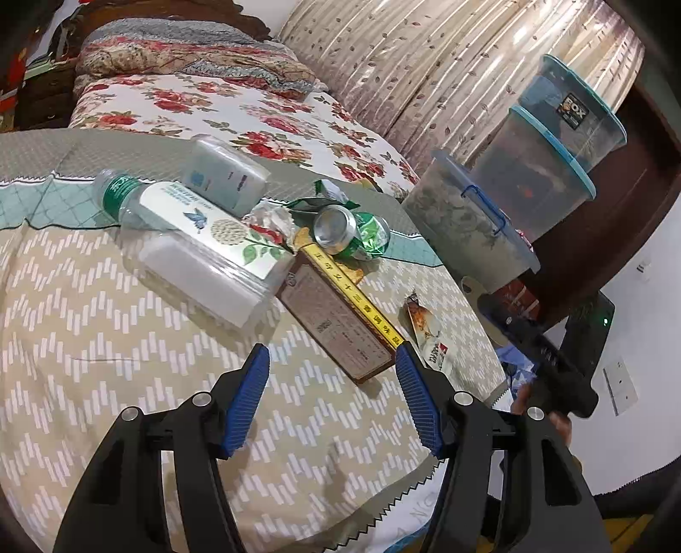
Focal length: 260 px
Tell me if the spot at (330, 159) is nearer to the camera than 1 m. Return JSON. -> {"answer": true}
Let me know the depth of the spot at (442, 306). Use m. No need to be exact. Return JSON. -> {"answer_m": 0.43}
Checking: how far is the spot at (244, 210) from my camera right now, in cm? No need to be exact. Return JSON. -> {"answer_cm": 28}
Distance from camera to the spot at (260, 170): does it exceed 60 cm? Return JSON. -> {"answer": false}
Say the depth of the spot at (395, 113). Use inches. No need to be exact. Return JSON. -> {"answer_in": 49}
